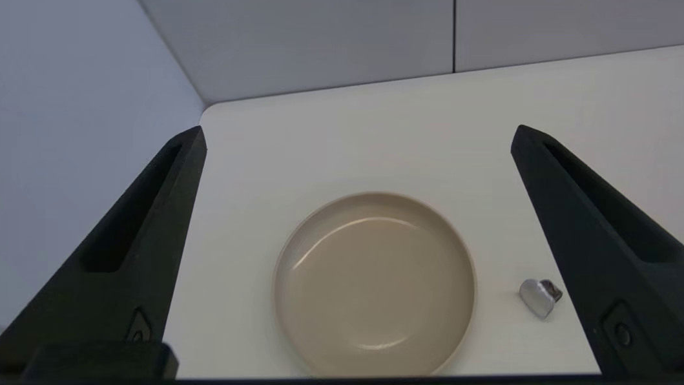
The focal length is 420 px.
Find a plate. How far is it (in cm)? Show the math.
Pixel: (374, 296)
Endpoints: (274, 284), (475, 284)
Apparent size = 475 - 274 = 201 px
Actual size: about 21.1 cm
Depth = focal length * actual size / apparent size = 420 * 21.1 / 201 = 44.1 cm
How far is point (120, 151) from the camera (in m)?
0.54
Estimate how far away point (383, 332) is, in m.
0.42
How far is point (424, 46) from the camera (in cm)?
59.9
